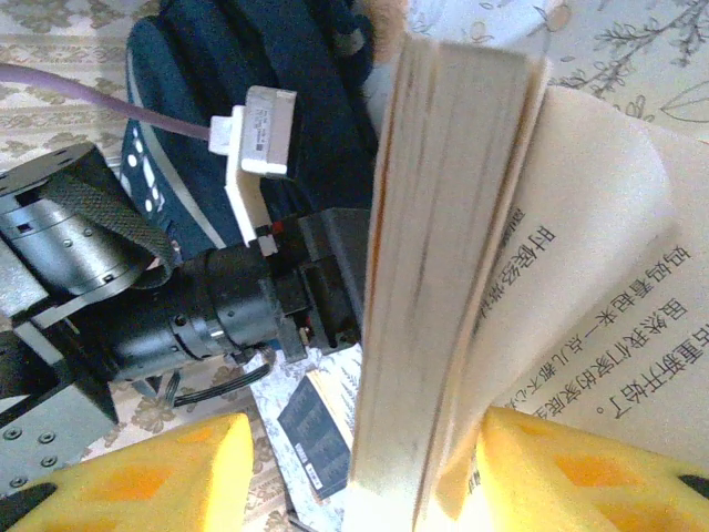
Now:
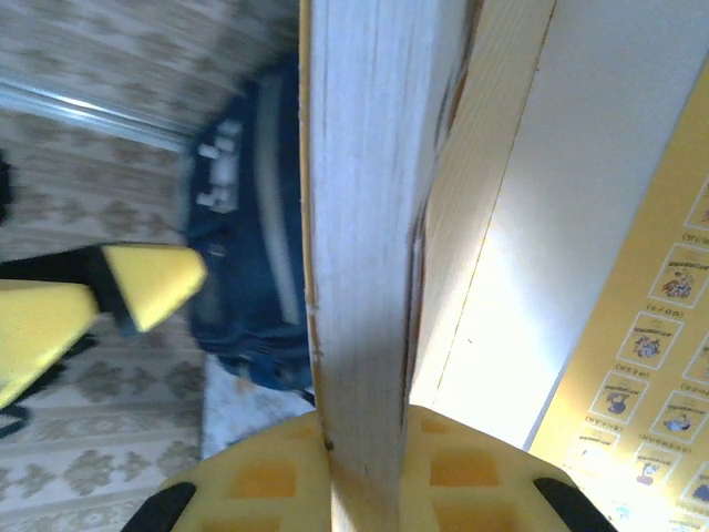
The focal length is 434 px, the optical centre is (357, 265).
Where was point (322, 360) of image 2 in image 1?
moved
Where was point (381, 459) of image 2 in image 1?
moved
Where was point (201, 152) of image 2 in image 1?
[128, 165]
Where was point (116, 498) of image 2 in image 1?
hidden
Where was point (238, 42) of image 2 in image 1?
[121, 49]
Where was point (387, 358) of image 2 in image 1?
moved
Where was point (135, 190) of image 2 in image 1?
hidden
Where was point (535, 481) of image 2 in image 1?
on the gripper
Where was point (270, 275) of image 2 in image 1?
[209, 239]
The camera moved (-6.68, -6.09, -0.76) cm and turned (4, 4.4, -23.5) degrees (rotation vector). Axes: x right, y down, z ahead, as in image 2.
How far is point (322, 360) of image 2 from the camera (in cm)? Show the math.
Same point in image 1: it moved, so can't triangulate
Depth ≈ 6.2 cm
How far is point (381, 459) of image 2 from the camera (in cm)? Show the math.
Same point in image 1: it moved, so can't triangulate
Depth ≈ 6.7 cm
